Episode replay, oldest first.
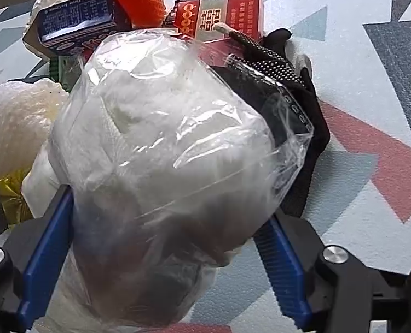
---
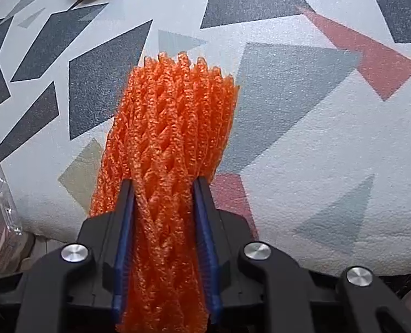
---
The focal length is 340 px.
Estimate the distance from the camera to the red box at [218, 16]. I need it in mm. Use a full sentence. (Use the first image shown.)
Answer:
The image puts the red box at [218, 16] at a depth of 297 millimetres.
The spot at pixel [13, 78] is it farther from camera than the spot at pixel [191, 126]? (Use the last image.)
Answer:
yes
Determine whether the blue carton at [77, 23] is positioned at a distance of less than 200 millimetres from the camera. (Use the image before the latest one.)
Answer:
no
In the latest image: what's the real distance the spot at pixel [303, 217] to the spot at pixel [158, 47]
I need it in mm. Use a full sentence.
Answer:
Between the spot at pixel [303, 217] and the spot at pixel [158, 47], the distance is 228 millimetres.
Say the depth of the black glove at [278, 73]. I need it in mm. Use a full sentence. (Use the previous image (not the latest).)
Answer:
As far as I can tell, the black glove at [278, 73] is 237 millimetres from the camera.
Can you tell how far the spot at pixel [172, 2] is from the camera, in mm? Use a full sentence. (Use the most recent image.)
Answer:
The spot at pixel [172, 2] has a depth from the camera of 369 millimetres.
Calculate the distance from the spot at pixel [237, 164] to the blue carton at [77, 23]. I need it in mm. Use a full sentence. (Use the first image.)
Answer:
The straight-line distance between the spot at pixel [237, 164] and the blue carton at [77, 23] is 275 millimetres.
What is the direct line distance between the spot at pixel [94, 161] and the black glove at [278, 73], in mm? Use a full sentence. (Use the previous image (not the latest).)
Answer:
Measured point to point, the spot at pixel [94, 161] and the black glove at [278, 73] are 173 millimetres apart.
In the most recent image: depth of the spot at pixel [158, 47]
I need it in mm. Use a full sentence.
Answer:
The distance from the camera to the spot at pixel [158, 47] is 332 millimetres.
